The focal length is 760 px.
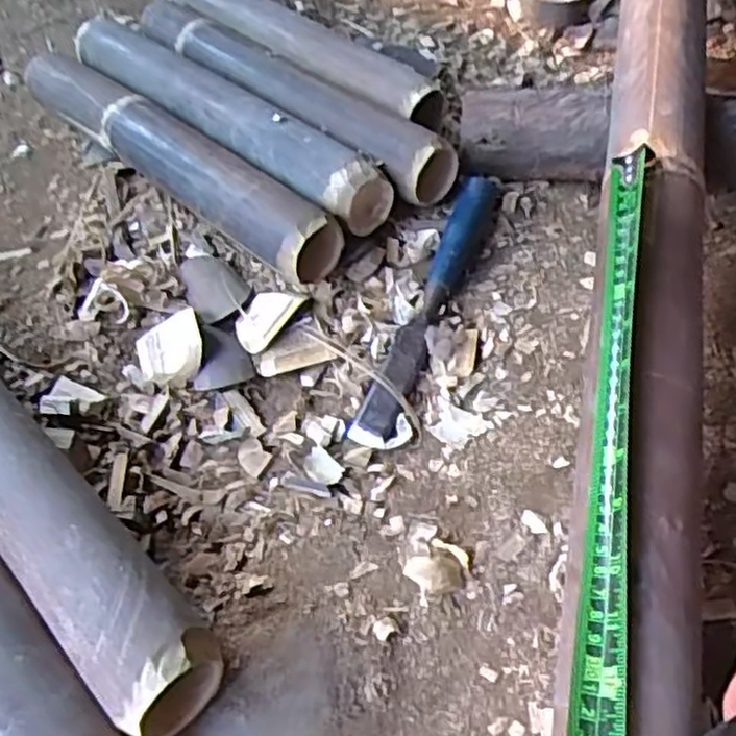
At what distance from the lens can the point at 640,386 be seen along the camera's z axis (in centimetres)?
38.3

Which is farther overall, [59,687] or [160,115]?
[160,115]

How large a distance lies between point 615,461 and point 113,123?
0.48 meters

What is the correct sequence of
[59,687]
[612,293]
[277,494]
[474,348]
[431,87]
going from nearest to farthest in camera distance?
[59,687] → [612,293] → [277,494] → [474,348] → [431,87]

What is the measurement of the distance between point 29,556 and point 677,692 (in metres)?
0.31

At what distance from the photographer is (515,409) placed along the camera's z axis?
490 millimetres

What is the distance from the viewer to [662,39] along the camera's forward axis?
20.72 inches

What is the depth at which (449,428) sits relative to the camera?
1.589ft

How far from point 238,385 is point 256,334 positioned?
4.2cm

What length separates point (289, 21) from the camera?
68.3 centimetres

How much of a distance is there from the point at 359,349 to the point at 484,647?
212mm

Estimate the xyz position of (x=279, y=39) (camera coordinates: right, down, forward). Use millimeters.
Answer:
(-78, -293, 673)

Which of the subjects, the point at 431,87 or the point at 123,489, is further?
the point at 431,87

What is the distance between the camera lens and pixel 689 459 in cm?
36.4

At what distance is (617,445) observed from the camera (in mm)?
366

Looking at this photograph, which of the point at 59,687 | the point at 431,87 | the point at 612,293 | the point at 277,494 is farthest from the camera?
the point at 431,87

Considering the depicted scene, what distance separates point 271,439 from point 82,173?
33.9cm

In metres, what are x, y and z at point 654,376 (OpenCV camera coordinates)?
(0.146, 0.005, 0.385)

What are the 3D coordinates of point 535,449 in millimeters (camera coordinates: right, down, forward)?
(104, 51, 471)

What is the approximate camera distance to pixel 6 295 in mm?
580

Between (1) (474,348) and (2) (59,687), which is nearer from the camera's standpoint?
(2) (59,687)

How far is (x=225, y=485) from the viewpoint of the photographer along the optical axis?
1.548ft

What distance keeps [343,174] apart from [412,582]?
284 mm
